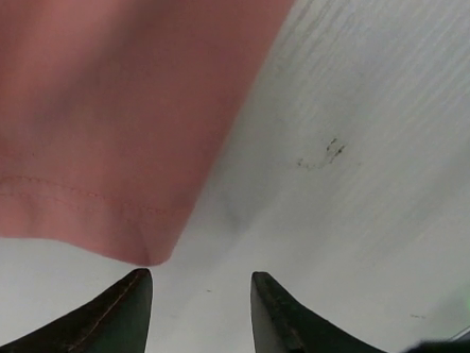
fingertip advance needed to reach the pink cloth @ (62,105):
0.025 m
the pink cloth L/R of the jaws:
left
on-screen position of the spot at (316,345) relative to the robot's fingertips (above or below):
below
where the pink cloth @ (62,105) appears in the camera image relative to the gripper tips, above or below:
above
